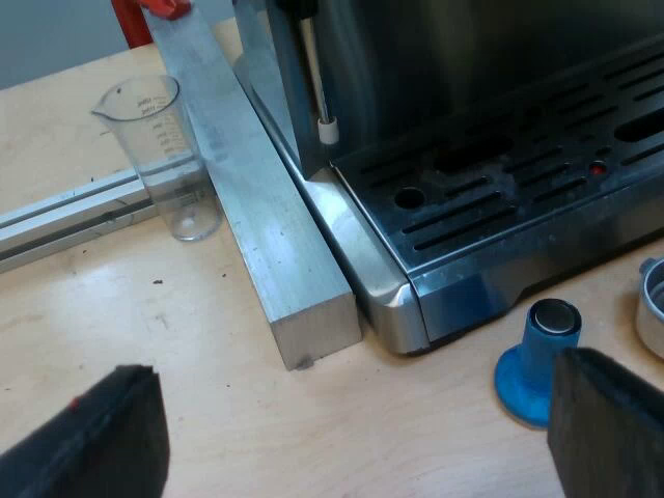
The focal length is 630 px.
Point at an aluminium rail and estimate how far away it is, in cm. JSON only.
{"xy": [62, 213], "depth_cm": 47.0}
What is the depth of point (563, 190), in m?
0.378
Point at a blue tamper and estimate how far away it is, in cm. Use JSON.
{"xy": [540, 358], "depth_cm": 31.4}
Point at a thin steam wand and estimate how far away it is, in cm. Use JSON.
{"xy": [324, 104], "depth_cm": 38.4}
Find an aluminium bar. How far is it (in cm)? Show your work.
Location: (259, 218)
Edge pixels: (216, 191), (282, 165)
Apparent span = √((282 − 216)² + (191 − 165)²) = 71 px
Physical span ≈ 4.9 cm
Distance = focal length × physical span ÷ apparent span = 630 × 4.9 ÷ 71 = 43.5 cm
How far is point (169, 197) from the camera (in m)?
0.442
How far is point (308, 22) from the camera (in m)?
0.343
